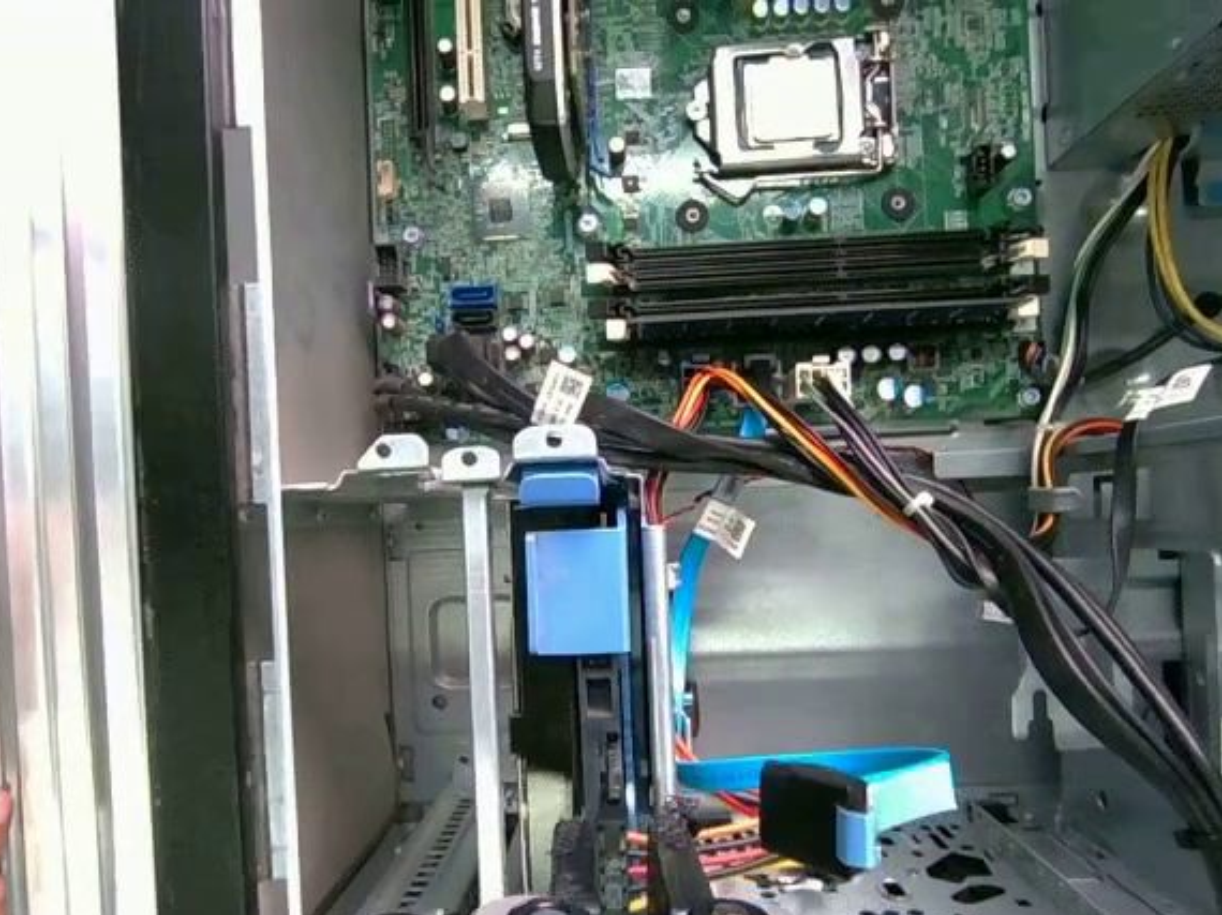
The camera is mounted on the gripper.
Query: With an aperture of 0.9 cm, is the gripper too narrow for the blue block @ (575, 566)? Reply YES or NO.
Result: YES
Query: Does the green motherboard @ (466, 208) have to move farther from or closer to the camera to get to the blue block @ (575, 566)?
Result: closer
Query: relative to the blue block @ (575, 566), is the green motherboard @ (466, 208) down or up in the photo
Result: up
